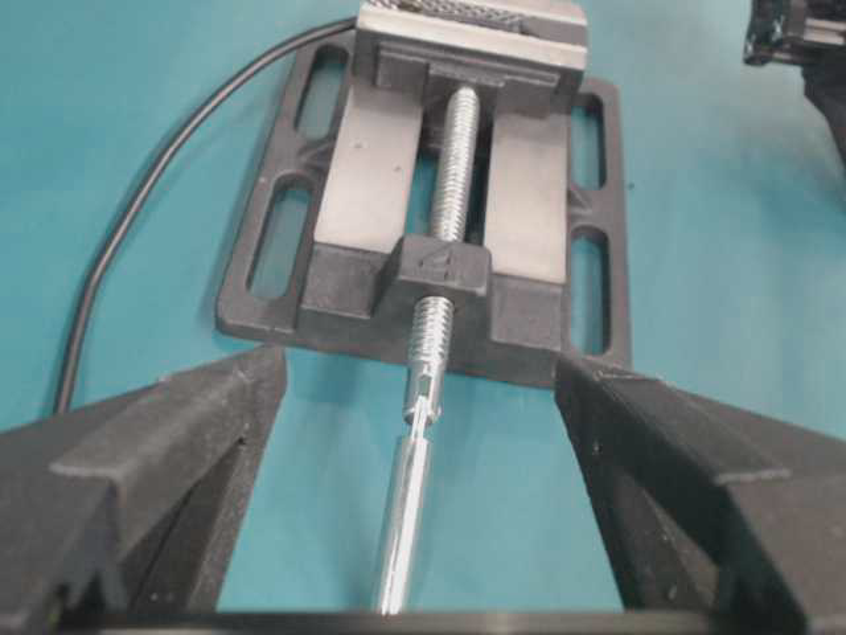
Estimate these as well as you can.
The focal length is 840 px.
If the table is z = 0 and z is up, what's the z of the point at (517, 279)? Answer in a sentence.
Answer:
Its height is 2.9 cm.
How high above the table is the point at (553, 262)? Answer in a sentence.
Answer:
Its height is 2.9 cm.
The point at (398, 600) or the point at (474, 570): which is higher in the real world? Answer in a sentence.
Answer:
The point at (398, 600) is higher.
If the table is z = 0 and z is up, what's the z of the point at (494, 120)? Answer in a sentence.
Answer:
Its height is 2.8 cm.
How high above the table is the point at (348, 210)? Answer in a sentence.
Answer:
It's 2.8 cm up.
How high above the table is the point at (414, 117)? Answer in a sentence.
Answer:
Its height is 2.7 cm.
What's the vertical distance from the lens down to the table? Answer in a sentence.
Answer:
The camera is at 28.1 cm.
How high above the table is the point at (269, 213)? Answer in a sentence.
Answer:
Its height is 0.0 cm.
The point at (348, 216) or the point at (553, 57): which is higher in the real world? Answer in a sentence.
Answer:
It's the point at (553, 57).
